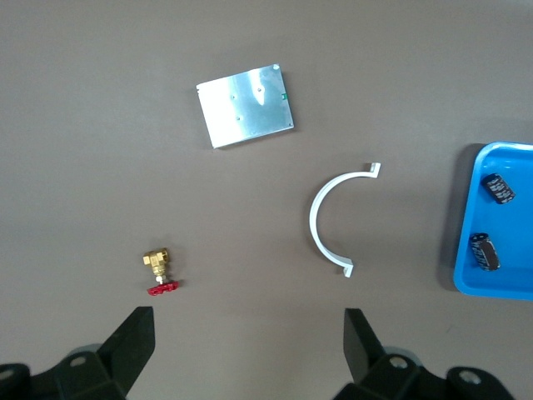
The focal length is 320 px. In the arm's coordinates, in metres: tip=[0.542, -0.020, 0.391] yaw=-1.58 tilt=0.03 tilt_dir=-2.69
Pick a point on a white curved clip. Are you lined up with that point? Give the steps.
White curved clip: at (339, 260)
Spot straight below the gripper: (260, 213)
Offset right in the picture ~ 0.132 m
Offset up in the picture ~ -0.080 m
Picture right, in the arm's axes = (cos(yaw), sin(yaw)) = (cos(-1.58), sin(-1.58)) = (-0.009, -1.000)
Picture up, in the arm's axes = (-sin(yaw), cos(yaw)) = (1.000, -0.009)
Move = offset right * picture right + offset up * picture up = 0.132 * (-0.009, -1.000) + (-0.080) * (1.000, -0.009) = (-0.081, -0.131) m
New position = tip + move = (0.542, -0.020) + (-0.081, -0.131) = (0.461, -0.151) m
Length of the move = sqrt((-0.081)**2 + (-0.131)**2) = 0.154 m
Lined up (within 0.02 m)? 0.154 >= 0.02, so no
